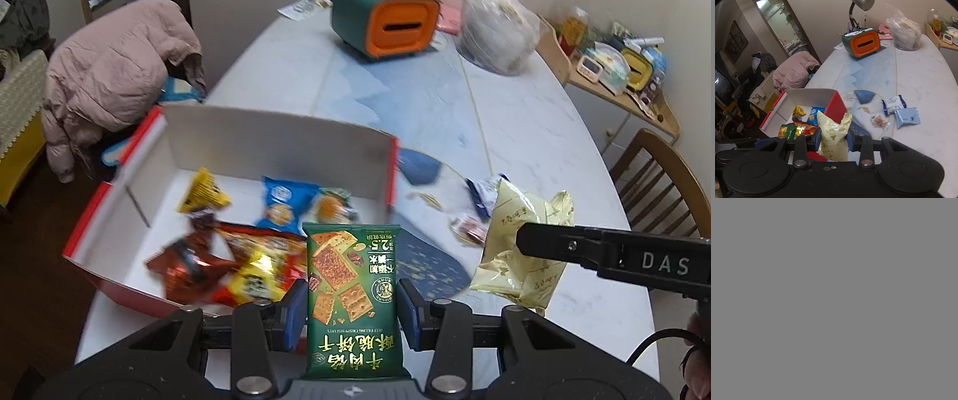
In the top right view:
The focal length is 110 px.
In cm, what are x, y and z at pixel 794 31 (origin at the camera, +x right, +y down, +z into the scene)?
(-116.9, -214.8, 272.1)

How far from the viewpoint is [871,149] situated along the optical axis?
0.232ft

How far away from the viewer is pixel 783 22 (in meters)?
2.73

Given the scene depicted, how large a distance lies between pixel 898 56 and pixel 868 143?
1.997 ft

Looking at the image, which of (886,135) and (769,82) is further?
(769,82)

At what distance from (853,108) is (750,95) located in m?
1.88

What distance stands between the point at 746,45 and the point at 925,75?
9.233ft

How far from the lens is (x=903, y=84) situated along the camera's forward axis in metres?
0.39

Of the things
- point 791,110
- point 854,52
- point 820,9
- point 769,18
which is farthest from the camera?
point 769,18

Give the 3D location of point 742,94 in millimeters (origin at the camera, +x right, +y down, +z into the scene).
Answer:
(-1879, -183, 1752)

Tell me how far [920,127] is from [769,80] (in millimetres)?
2017

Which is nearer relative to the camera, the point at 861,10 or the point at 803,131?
the point at 803,131

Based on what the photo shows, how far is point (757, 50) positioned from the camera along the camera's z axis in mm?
1677

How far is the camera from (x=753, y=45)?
5.188ft

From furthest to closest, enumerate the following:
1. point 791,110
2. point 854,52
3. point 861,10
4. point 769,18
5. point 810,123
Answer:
point 769,18
point 861,10
point 854,52
point 791,110
point 810,123

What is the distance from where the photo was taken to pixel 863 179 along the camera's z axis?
4.4 cm

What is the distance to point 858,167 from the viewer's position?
54 millimetres

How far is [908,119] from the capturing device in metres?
0.28

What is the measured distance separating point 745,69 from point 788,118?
10.835 feet

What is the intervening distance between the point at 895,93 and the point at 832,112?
246 mm

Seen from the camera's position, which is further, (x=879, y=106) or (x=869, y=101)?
(x=869, y=101)

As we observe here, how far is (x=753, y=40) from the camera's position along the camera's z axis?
1458mm

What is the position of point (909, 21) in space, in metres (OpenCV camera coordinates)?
(0.435, -0.473, 0.406)
